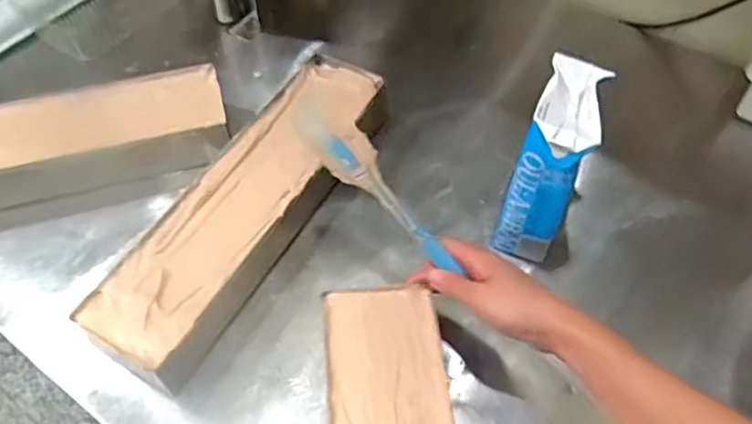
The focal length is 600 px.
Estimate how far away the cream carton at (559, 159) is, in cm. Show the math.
Edge pixels: (589, 62), (520, 259)
Actual span ≈ 19.8 cm
Apparent span = √((589 - 520)² + (259 - 62)²) = 209 px
Depth = focal length · actual span / apparent span = 600 · 19.8 / 209 = 56.8 cm
